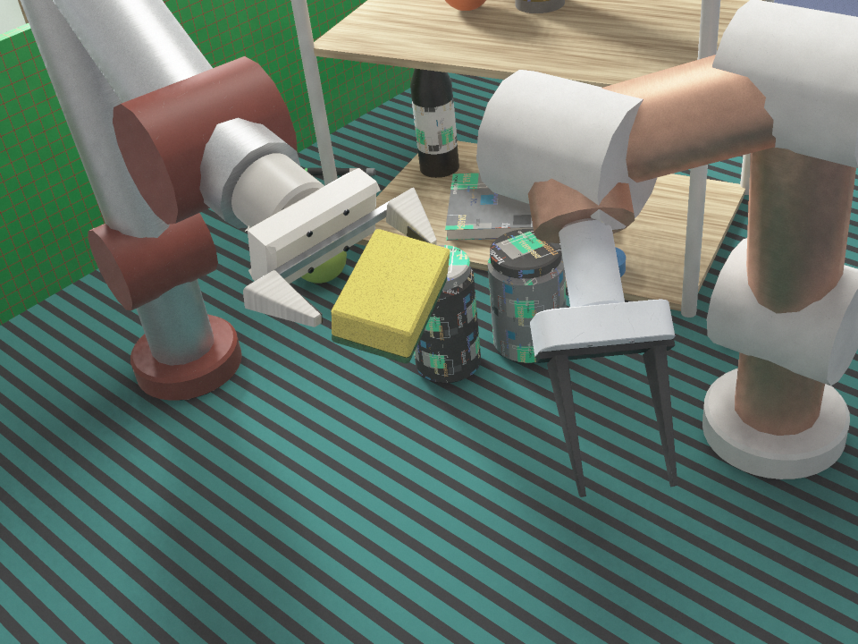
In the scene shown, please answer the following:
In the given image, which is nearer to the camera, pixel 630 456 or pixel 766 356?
pixel 766 356

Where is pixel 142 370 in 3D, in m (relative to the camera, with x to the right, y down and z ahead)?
(-0.336, 0.057, 1.220)

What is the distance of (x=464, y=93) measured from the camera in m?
1.784

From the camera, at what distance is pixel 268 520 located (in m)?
1.065

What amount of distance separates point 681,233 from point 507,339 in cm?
33.0

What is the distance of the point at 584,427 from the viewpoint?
112.4cm

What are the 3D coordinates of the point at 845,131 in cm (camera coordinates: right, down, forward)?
(30.6, -14.0, 76.4)

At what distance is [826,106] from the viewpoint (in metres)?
0.764

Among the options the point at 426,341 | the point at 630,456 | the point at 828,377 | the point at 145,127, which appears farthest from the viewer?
the point at 426,341

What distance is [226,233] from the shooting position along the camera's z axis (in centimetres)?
150.6

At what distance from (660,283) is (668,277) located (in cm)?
1.5

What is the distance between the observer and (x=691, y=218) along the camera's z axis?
1169 mm

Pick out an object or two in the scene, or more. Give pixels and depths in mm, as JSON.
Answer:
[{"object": "sponge", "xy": [390, 296], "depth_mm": 697}, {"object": "bottle", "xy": [434, 122], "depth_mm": 1494}]

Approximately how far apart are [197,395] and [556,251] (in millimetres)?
450

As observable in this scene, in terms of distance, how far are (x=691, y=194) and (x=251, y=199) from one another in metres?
0.583

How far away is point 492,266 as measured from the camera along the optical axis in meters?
1.165

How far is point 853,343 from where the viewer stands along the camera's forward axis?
0.985 meters

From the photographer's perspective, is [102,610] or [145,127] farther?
[102,610]
